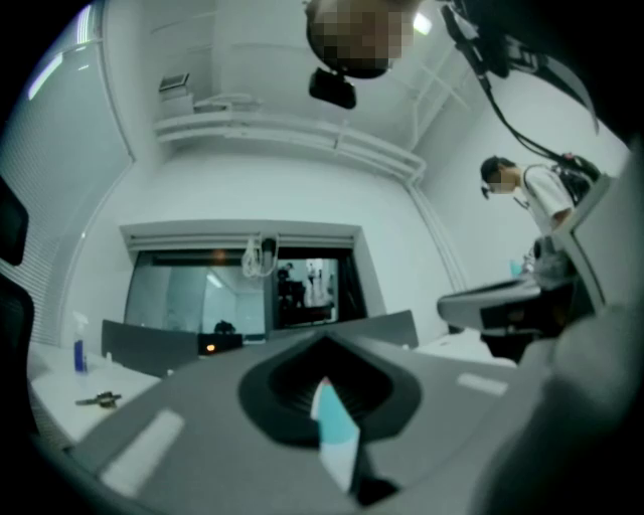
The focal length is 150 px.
In this photo, of the point at [210, 260] and the point at [416, 229], the more distant one is the point at [416, 229].
The camera is separated from the point at [185, 211] by 0.9 meters.
A string stretched from the point at [434, 280] to the point at [185, 211] would measure 2.3 meters.
The direct distance between the point at [210, 260] and the point at [203, 180] works out to 0.7 meters.
A string stretched from the point at [416, 229] to the point at [439, 240] would measure 0.4 meters.
Along the optical axis, the point at [406, 231] lies beyond the point at [203, 180] by 0.4 meters.
Of the point at [439, 240] and the point at [434, 280], the shallower in depth is the point at [434, 280].
